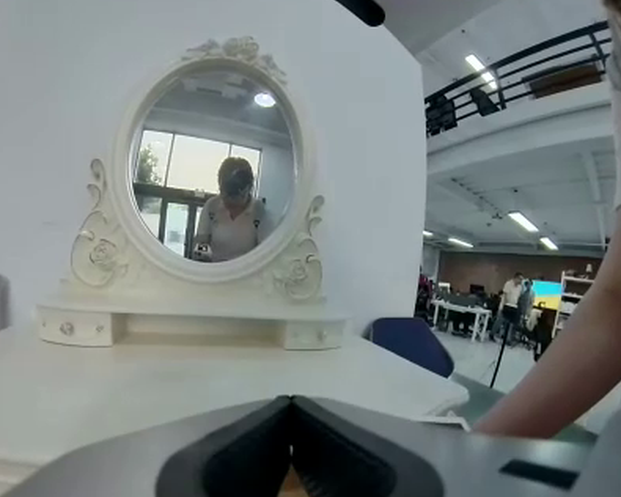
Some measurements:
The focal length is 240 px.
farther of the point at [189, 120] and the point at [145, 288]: The point at [189, 120].
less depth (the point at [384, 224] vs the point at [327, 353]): The point at [327, 353].
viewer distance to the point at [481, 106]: 96.2 in.
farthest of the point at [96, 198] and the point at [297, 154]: The point at [297, 154].
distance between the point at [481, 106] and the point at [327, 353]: 136.5 in.
